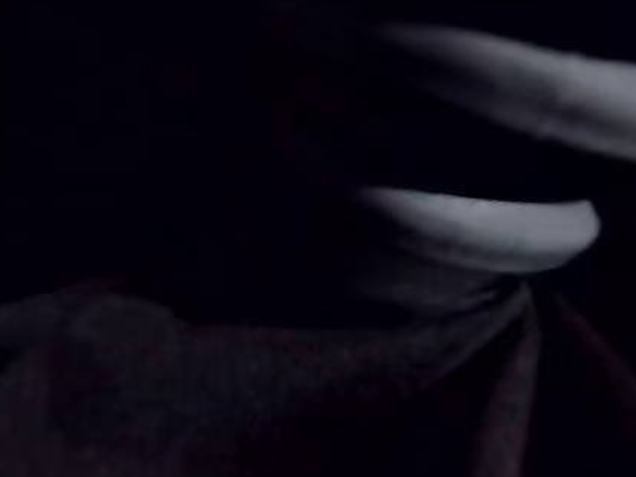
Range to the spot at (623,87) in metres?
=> 0.061 m
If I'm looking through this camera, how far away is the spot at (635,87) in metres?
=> 0.061 m
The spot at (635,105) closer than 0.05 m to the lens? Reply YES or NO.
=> NO
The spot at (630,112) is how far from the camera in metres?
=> 0.061 m
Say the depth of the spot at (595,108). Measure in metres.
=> 0.060 m
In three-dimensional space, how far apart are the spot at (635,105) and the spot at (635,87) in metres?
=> 0.002 m
